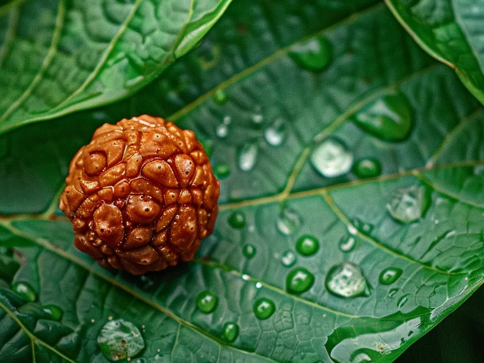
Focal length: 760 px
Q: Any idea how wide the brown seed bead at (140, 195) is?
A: approx. 0.7 inches
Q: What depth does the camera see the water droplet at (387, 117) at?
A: approx. 4.0 inches
